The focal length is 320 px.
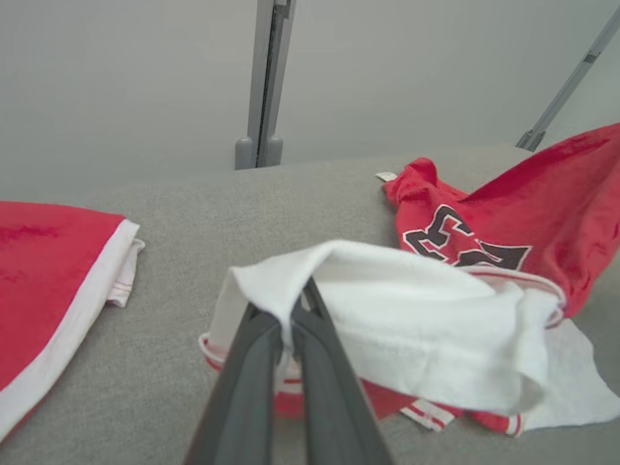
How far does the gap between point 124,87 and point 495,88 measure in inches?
36.84

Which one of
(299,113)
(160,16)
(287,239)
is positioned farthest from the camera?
(299,113)

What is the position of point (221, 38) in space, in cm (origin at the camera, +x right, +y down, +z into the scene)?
(-14.9, -32.7, 53.4)

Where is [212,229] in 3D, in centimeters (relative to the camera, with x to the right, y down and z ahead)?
(-9.3, -0.2, 29.9)

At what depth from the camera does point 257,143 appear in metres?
0.714

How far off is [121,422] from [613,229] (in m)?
0.334

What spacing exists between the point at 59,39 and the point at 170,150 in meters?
0.242

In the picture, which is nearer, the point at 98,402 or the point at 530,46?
the point at 98,402

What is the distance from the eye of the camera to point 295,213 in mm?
340

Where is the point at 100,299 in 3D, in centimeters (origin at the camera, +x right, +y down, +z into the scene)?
(-14.3, 4.6, 20.4)

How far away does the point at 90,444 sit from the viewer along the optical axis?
0.161 m

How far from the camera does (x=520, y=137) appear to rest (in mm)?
1158

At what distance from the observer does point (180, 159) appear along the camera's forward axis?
0.653m

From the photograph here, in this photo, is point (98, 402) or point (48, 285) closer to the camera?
point (98, 402)

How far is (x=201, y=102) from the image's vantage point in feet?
1.942

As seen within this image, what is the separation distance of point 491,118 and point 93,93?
105.0cm

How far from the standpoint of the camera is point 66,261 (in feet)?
0.699

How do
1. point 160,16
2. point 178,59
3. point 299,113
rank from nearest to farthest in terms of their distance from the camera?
point 160,16, point 178,59, point 299,113

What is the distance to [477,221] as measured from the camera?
0.326 m

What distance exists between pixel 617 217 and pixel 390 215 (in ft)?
0.629

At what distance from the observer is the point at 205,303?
23.8cm

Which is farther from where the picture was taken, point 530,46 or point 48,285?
point 530,46

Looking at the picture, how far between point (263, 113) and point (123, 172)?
31.0 centimetres
